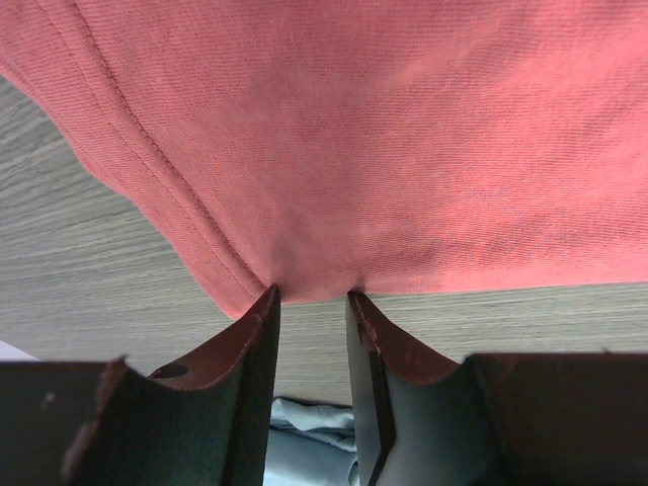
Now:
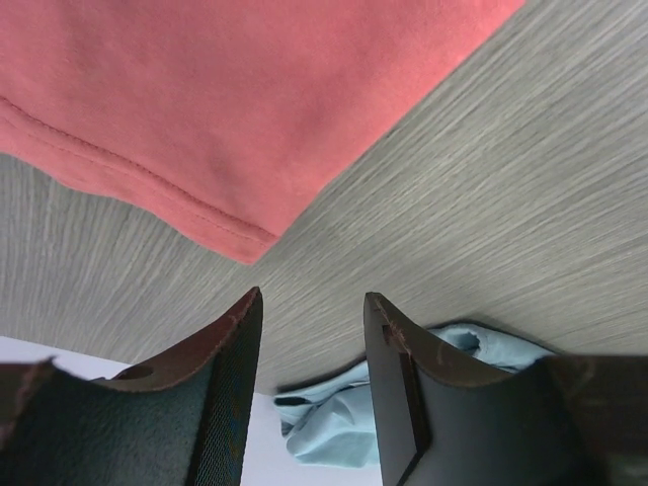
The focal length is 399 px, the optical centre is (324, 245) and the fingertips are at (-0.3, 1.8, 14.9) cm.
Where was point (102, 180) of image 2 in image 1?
[145, 194]
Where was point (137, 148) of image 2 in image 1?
[214, 188]
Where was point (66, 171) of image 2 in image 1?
[112, 166]
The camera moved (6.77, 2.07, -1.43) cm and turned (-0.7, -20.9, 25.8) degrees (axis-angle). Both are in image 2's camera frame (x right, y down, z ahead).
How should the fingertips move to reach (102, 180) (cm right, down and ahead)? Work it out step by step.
Same point in image 1: (145, 194)
Lens distortion: small
With the camera's turn undone = (145, 194) rotated by (0.7, 20.9, -25.8) degrees = (292, 239)
Shift in x = 292 - 102 = 190 px
Pixels from centre = 292 - 324 = -32 px
Depth = (focal length * move right - pixels from centre * move ahead) / shift = (399 * 6.77 - (-32) * (-1.43)) / 190 = (2701.23 - 45.76) / 190 = 2655.47 / 190 = 14.0 cm
Right of the camera = (x - centre x) * depth / focal length = (102 - 324) * 14.0 / 399 = -7.8 cm
Down from the camera = (y - centre y) * depth / focal length = (180 - 245) * 14.0 / 399 = -2.3 cm
From the fingertips = (right, down, depth) - fingertips = (-7.8, -2.3, 14.0) - (-0.3, 1.8, 14.9) = (-7.5, -4.1, -0.9) cm
Is that point where the fingertips would close? no
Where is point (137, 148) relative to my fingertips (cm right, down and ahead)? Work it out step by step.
Same point in image 1: (214, 188)
Lens distortion: small
With the camera's turn undone = (214, 188) rotated by (0.7, 20.9, -25.8) degrees = (343, 205)
Shift in x = 343 - 137 = 206 px
Pixels from centre = 343 - 324 = 19 px
Depth = (focal length * move right - pixels from centre * move ahead) / shift = (399 * 6.77 - 19 * (-1.43)) / 206 = (2701.23 - (-27.17)) / 206 = 2728.4 / 206 = 13.2 cm
Right of the camera = (x - centre x) * depth / focal length = (137 - 324) * 13.2 / 399 = -6.2 cm
Down from the camera = (y - centre y) * depth / focal length = (148 - 245) * 13.2 / 399 = -3.2 cm
From the fingertips = (right, down, depth) - fingertips = (-6.2, -3.2, 13.2) - (-0.3, 1.8, 14.9) = (-5.9, -5.0, -1.7) cm
Is that point where the fingertips would close? no
